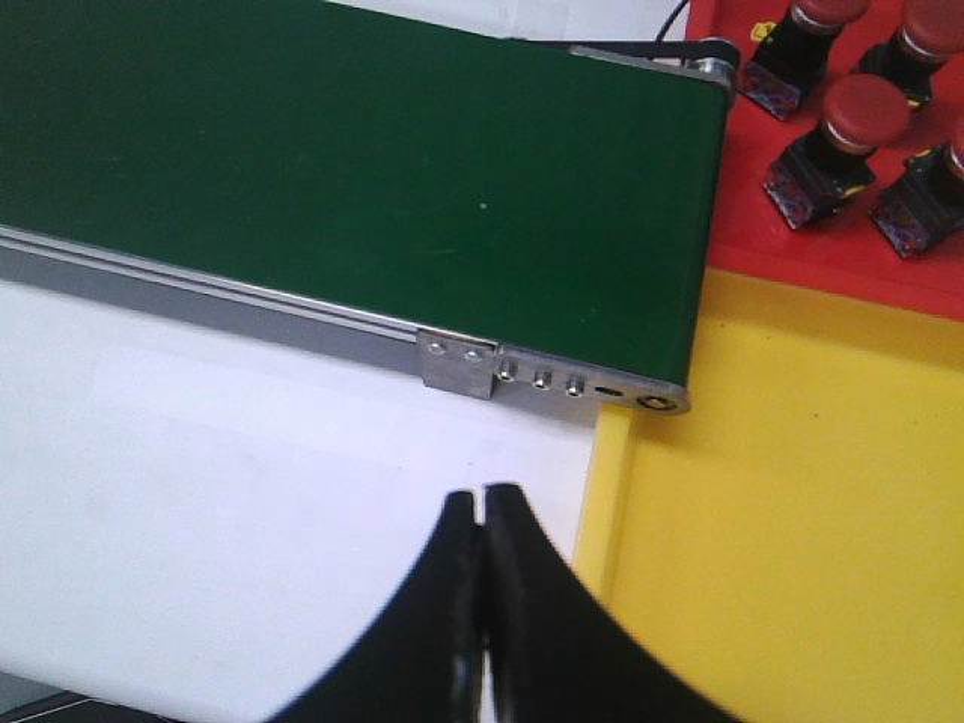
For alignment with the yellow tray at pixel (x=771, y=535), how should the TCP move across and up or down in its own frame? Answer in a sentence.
The gripper should go 12.9 centimetres right and 12.9 centimetres down.
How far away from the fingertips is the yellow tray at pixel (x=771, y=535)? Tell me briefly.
26.3 centimetres from the fingertips.
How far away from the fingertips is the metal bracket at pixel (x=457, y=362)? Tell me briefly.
20.1 centimetres from the fingertips.
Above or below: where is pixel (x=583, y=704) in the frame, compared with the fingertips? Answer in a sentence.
Pixel (x=583, y=704) appears below the fingertips in the frame.
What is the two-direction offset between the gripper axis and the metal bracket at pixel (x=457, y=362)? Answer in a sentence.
Shift 1.3 centimetres left and 4.7 centimetres down.
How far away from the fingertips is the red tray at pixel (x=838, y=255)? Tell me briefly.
34.0 centimetres from the fingertips.
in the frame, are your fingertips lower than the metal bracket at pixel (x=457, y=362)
Yes.
